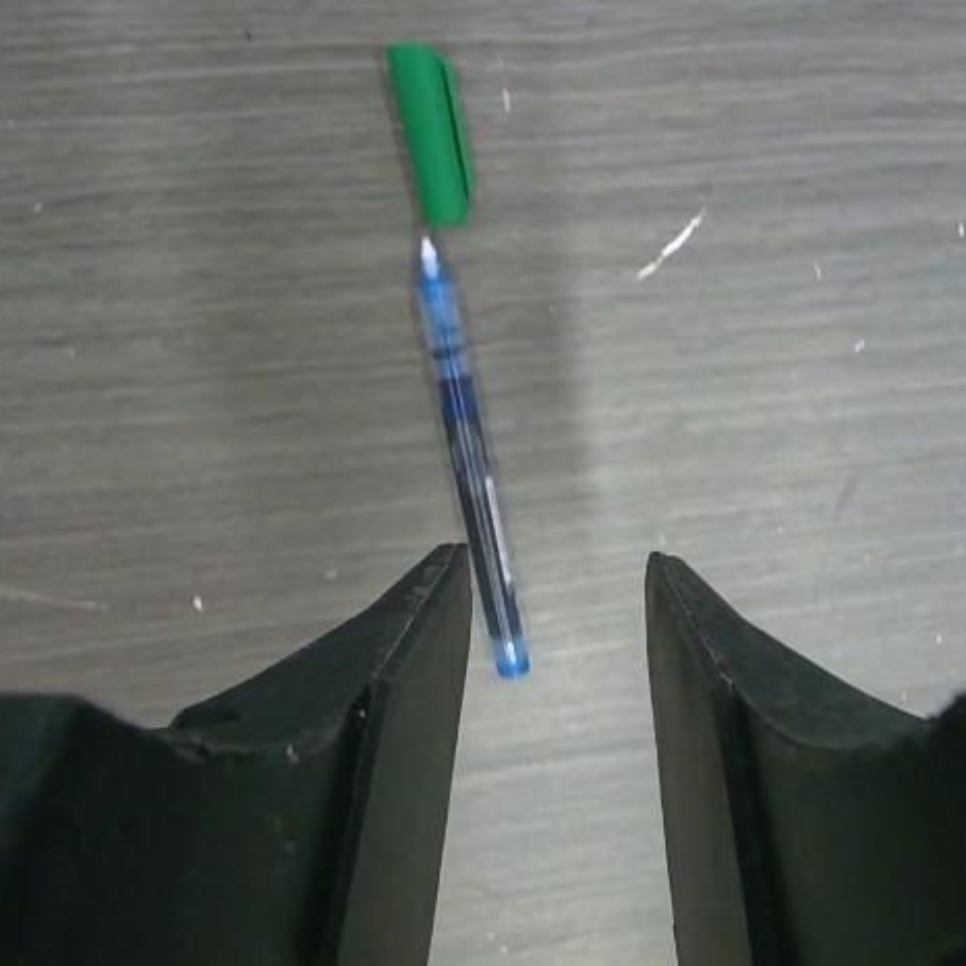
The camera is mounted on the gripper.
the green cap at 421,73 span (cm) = 4
